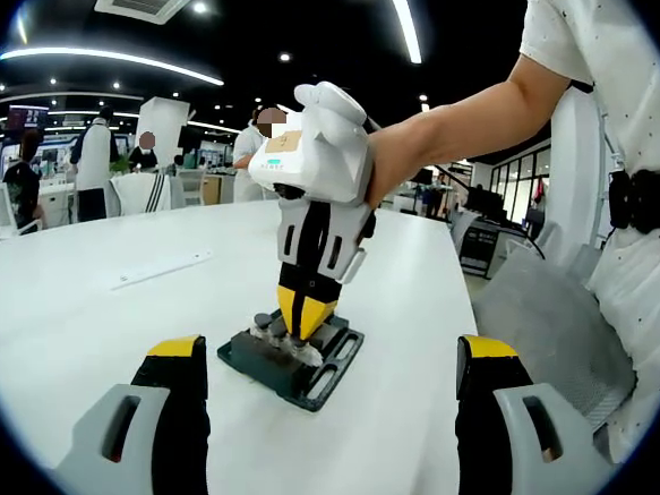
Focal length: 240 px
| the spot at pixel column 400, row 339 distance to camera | 13.1 in. |
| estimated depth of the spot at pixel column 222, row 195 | 199.7 in. |
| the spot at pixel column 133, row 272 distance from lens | 14.5 in. |
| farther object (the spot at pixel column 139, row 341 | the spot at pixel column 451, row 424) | The spot at pixel column 139, row 341. |
